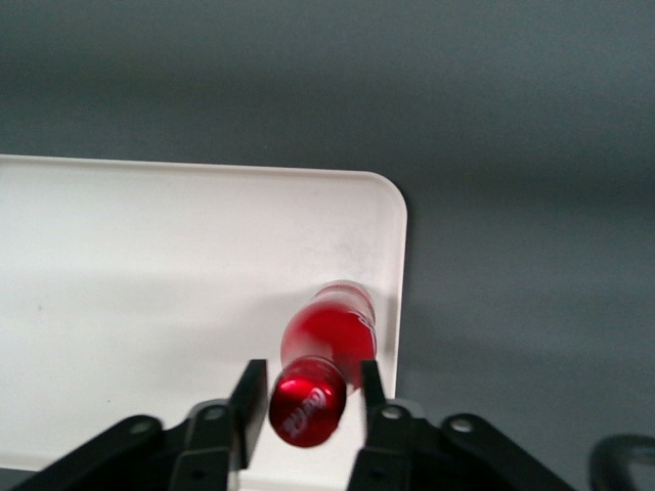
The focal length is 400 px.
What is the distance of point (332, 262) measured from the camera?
32.0cm

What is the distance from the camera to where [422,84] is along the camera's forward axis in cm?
31.2

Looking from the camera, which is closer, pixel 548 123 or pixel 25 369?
pixel 548 123

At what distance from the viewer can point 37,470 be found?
34.2 centimetres

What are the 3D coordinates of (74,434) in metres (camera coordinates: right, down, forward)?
(-0.225, 0.164, 0.340)

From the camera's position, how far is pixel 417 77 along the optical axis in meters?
0.312

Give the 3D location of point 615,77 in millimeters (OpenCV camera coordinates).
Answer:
(219, -131, 302)

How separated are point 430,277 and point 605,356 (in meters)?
0.151

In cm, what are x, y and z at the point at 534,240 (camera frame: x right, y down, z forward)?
(16.0, -0.4, 31.0)

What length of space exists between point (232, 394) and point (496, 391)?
0.856 ft

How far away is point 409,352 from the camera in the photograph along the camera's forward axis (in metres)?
0.319

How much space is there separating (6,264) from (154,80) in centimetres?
20.6

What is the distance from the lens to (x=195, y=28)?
32.2 cm

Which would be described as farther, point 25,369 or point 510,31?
point 25,369

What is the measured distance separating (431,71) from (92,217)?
305 millimetres

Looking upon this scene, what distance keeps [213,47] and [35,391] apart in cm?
33.3

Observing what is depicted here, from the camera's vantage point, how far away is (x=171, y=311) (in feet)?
1.086

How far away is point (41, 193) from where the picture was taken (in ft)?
1.100

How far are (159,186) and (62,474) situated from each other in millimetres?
276

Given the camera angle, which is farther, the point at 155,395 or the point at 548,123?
the point at 155,395

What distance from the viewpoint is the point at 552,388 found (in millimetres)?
312
